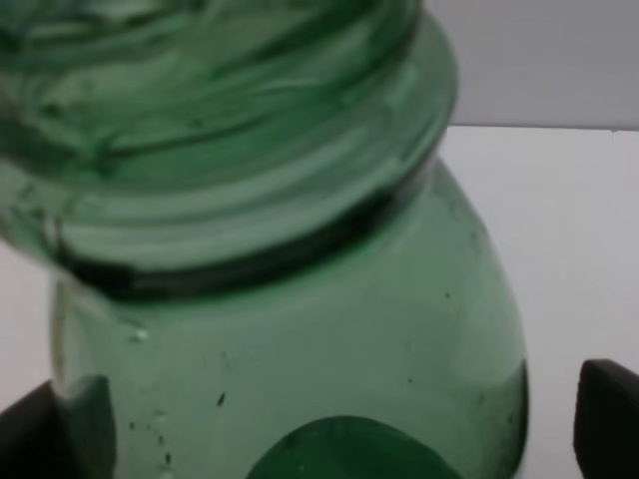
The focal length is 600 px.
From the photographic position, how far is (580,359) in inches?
10.73

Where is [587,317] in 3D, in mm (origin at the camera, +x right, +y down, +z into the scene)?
(128, 35, 288)

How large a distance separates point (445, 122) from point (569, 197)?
8.5cm

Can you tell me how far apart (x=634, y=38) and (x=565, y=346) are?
169 millimetres

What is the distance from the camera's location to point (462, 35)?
0.343 metres

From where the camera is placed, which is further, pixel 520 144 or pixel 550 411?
pixel 520 144

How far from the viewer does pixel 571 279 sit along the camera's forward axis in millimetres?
306

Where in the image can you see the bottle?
[281,300]

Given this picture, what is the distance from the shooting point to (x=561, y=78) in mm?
347

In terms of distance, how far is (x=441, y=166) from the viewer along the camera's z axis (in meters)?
0.366

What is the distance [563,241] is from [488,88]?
104 mm

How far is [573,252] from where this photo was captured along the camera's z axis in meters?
0.318

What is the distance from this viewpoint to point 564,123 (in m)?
0.367

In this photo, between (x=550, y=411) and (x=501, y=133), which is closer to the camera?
(x=550, y=411)

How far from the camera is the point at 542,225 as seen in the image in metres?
0.335

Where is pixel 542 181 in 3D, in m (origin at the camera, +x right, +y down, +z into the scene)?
(0.134, -0.037, 0.360)

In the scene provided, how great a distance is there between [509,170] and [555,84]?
5.5 centimetres
